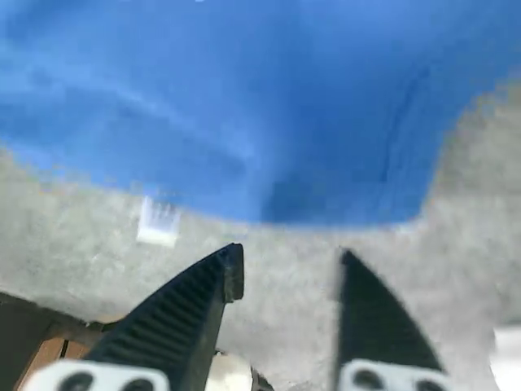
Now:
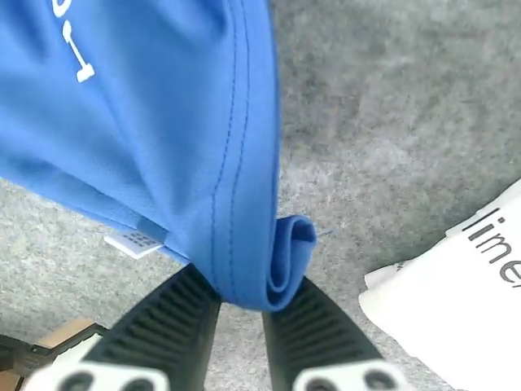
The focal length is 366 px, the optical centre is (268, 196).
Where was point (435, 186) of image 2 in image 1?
out of view
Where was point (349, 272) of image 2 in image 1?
[475, 321]
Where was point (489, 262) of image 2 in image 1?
out of view
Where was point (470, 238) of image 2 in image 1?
out of view
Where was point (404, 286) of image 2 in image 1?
out of view
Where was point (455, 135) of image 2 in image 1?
out of view
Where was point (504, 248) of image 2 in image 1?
out of view
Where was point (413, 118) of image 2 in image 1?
out of view
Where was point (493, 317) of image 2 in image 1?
out of view
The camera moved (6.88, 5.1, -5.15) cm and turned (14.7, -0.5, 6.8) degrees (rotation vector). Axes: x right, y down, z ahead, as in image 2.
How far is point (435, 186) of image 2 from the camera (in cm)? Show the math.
In image 1: out of view, so can't triangulate
Depth: about 18.5 cm
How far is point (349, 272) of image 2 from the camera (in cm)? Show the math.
In image 1: (475, 321)
Lens distortion: small
Corrected for the turn = (475, 321) rotated by (-14.7, 0.5, -6.8) degrees = (527, 409)
Parallax in x = 527 - 349 = 178 px
Pixels from centre = 527 - 268 = 259 px
Depth = (focal length * move right - pixels from centre * move ahead) / parallax = (366 * 6.88 - 259 * (-5.15)) / 178 = (2518.08 - (-1333.85)) / 178 = 3851.93 / 178 = 21.6 cm
